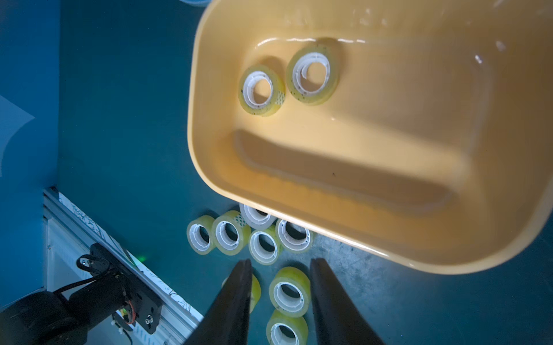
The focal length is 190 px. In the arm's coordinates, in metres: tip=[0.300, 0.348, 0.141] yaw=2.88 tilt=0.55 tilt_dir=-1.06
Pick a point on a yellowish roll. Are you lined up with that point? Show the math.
Yellowish roll: pixel (258, 73)
Spot straight below the gripper: (306, 232)
Offset right in the picture ≈ -0.061 m
Offset up in the picture ≈ 0.131 m
Picture right, in the arm's axes = (cos(yaw), sin(yaw)) = (cos(2.88), sin(2.88)) = (-0.966, 0.259)
Picture up, in the arm's axes = (-sin(yaw), cos(yaw)) = (-0.259, -0.966)
Move = offset right × picture right + offset up × picture up = -0.061 × (-0.966, 0.259) + 0.131 × (-0.259, -0.966) = (0.025, -0.142) m
Target = tip + move = (0.300, 0.348) + (0.025, -0.142) = (0.325, 0.206) m
Length of the move = √(0.025² + (-0.142)²) = 0.144 m
Lined up (within 0.02 m)? 0.144 ≥ 0.02, so no
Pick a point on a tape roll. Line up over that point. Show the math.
Tape roll: pixel (290, 279)
Spot straight below the gripper: (306, 232)
Offset right in the picture ≈ -0.030 m
Offset up in the picture ≈ -0.077 m
Picture right, in the arm's axes = (cos(yaw), sin(yaw)) = (cos(2.88), sin(2.88)) = (-0.966, 0.259)
Picture up, in the arm's axes = (-sin(yaw), cos(yaw)) = (-0.259, -0.966)
Move = offset right × picture right + offset up × picture up = -0.030 × (-0.966, 0.259) + (-0.077) × (-0.259, -0.966) = (0.049, 0.067) m
Target = tip + move = (0.300, 0.348) + (0.049, 0.067) = (0.349, 0.415) m
Length of the move = √(0.049² + 0.067²) = 0.083 m
Lined up to begin with (within 0.02 m)? 0.083 ≥ 0.02, so no
